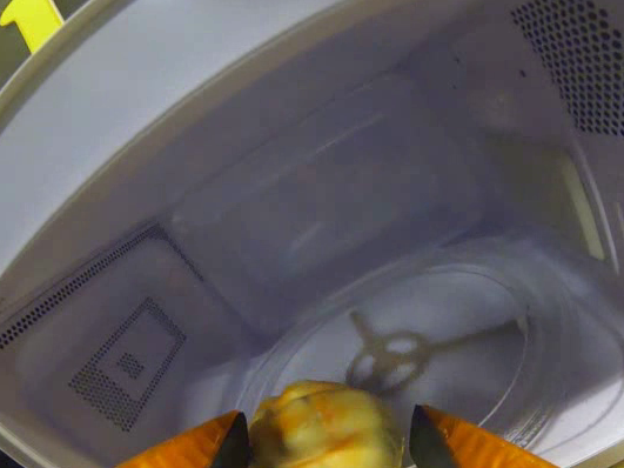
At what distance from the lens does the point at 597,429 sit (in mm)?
95

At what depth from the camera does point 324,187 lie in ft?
0.898

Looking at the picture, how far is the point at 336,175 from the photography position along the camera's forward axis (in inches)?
10.65

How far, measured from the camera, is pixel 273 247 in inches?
11.39

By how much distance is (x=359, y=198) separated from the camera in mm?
274

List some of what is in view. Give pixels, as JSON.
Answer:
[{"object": "perforated vent panel", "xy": [128, 368]}, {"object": "food", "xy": [323, 452]}, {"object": "three-spoke roller ring", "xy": [393, 358]}, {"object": "glass turntable", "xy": [563, 378]}]

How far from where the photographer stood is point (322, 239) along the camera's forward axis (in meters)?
0.285
